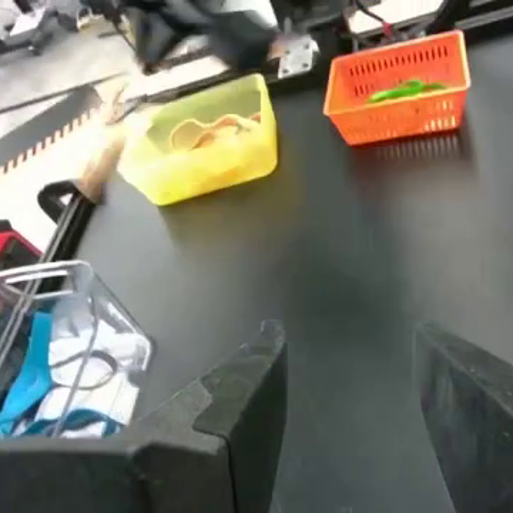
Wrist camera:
width of the yellow basket at (174, 170) in scene	19.4 centimetres
lens-to-orange basket at (428, 59) distance	54.7 centimetres
